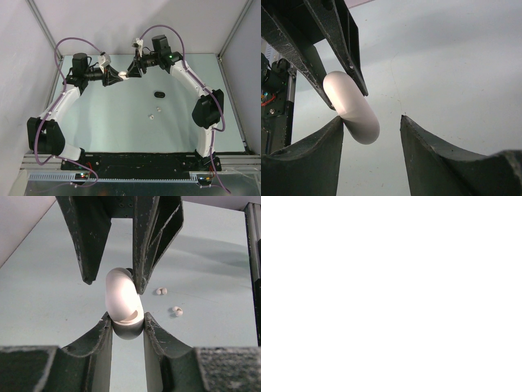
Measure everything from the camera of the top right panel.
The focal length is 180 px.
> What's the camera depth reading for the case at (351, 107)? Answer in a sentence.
From where the picture was taken, the case at (351, 107) is about 13.3 cm away.
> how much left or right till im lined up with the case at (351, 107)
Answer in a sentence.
The sideways correction needed to align the end effector with the case at (351, 107) is 1.6 cm left.
